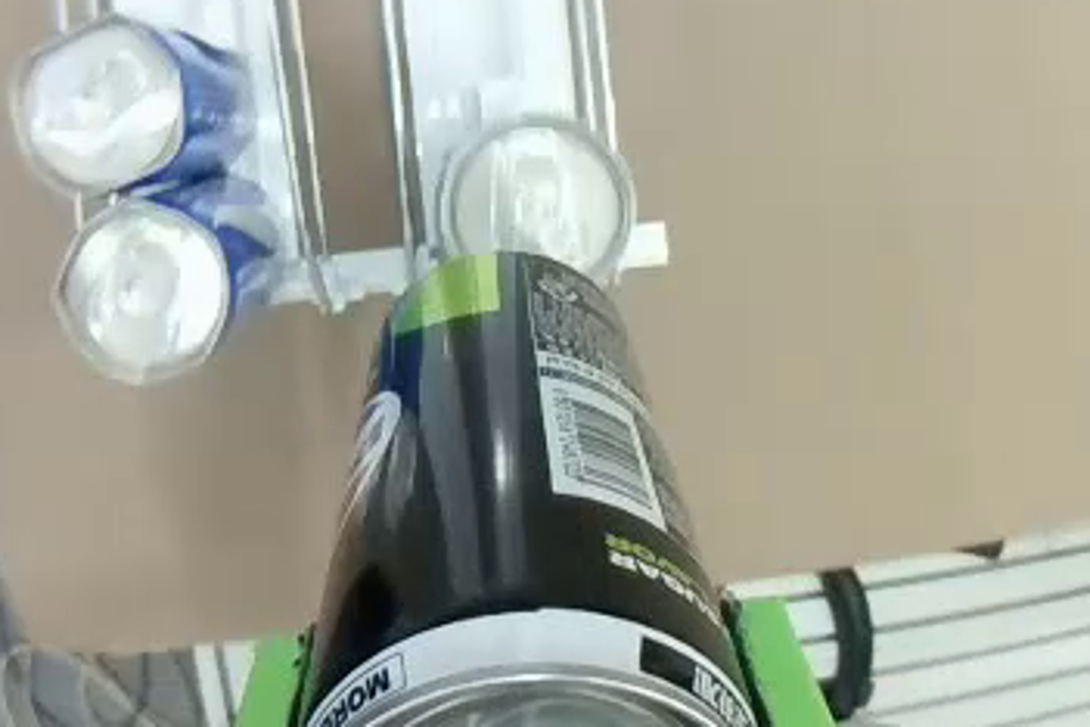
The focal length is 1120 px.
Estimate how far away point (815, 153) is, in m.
0.455
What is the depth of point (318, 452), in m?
0.467
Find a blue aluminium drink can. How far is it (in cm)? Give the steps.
Location: (156, 274)
Opposite edges: (109, 210), (227, 328)
Size in pixels = √((227 - 109)² + (328 - 210)²) = 167 px
Real size ≈ 4.9 cm
Depth = focal length · real size / size in pixels = 1120 · 4.9 / 167 = 32.9 cm
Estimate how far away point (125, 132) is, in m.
0.300
